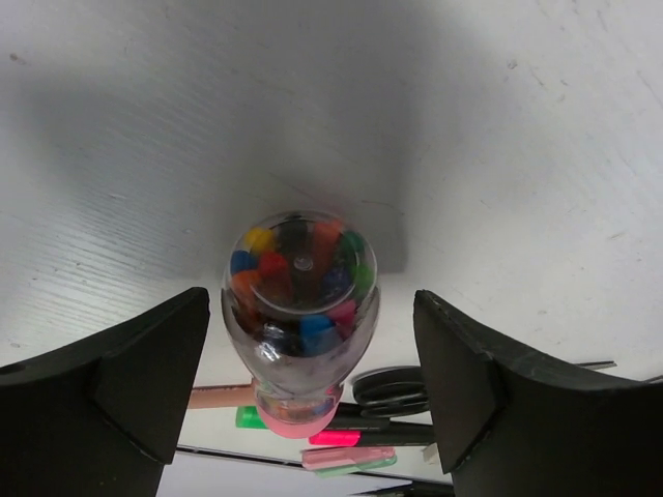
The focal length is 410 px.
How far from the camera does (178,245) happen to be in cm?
14.7

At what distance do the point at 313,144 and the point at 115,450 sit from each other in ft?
0.291

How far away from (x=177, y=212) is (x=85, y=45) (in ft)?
0.180

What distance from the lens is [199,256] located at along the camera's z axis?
0.152 m

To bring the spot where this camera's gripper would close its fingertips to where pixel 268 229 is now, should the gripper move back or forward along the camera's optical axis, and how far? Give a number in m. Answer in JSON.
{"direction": "back", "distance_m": 0.030}

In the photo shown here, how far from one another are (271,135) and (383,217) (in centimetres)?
4.9

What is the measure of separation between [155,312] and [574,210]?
0.462ft

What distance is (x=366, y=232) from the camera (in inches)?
5.70

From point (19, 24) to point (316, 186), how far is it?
8.1cm

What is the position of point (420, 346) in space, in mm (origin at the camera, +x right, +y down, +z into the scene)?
(32, 31, 136)

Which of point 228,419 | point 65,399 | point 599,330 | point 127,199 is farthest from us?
point 228,419

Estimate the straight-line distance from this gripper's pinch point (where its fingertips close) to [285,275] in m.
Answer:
0.039

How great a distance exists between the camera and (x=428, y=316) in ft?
0.406

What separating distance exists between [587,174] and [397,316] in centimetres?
9.7

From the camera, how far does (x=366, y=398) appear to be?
25.2cm

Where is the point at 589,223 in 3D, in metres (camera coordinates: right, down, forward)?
(0.096, -0.011, 0.145)

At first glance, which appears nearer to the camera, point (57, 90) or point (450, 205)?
point (57, 90)

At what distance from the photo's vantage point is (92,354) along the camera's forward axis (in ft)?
0.278

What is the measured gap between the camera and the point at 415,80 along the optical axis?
101mm

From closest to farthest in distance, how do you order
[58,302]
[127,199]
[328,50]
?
[328,50]
[127,199]
[58,302]

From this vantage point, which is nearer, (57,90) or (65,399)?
(65,399)

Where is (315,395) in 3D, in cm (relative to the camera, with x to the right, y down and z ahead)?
(-0.3, 5.1, 14.6)

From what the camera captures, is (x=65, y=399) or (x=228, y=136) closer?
(x=65, y=399)

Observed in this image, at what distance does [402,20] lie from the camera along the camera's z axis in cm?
9.0

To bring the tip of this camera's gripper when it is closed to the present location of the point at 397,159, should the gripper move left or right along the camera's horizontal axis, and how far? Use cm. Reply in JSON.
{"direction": "right", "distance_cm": 2.7}

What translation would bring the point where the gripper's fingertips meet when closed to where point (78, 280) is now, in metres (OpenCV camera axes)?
(-0.093, -0.006, 0.012)

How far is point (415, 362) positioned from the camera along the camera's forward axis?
0.763 feet
